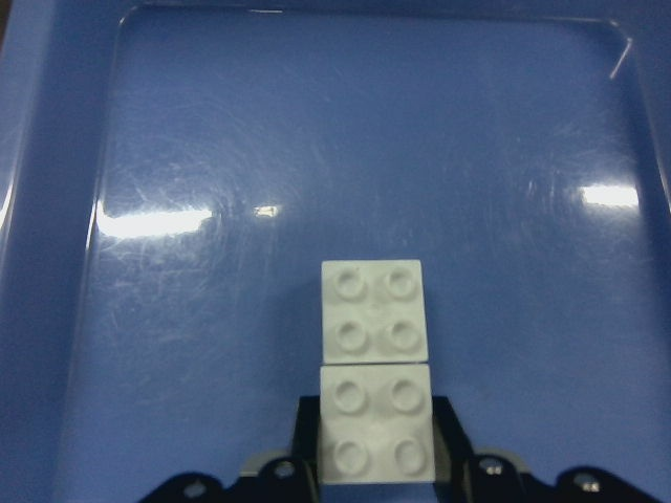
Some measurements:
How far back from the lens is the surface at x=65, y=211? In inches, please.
The distance between the lens and the surface at x=65, y=211 is 6.5 inches.
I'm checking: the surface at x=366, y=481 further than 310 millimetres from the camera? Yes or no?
No.
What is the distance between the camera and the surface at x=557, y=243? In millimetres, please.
Along the camera's viewing axis, the surface at x=557, y=243 is 182 millimetres out.
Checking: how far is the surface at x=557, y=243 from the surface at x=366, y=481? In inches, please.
Taking depth into account, the surface at x=557, y=243 and the surface at x=366, y=481 are 4.3 inches apart.
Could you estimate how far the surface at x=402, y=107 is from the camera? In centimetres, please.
The surface at x=402, y=107 is at a depth of 19.5 centimetres.
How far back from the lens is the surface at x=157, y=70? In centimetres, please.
Along the camera's viewing axis, the surface at x=157, y=70 is 19.3 centimetres out.
